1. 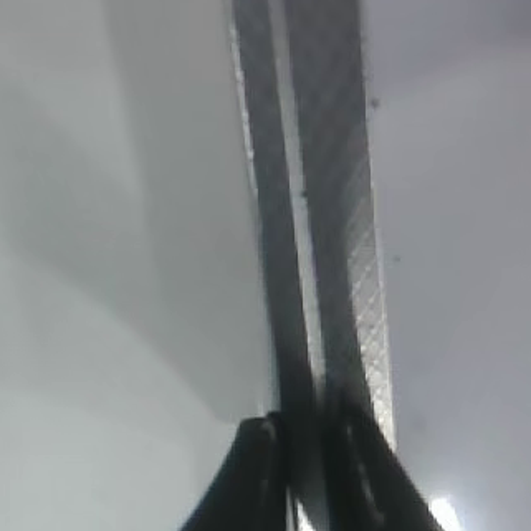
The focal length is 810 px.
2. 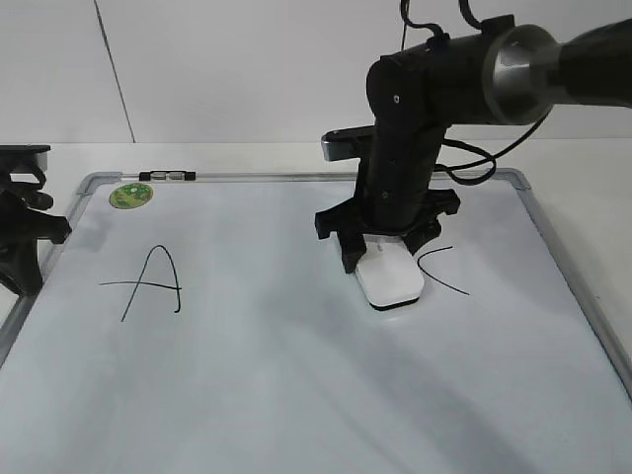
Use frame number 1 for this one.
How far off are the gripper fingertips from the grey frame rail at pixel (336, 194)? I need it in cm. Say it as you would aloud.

five centimetres

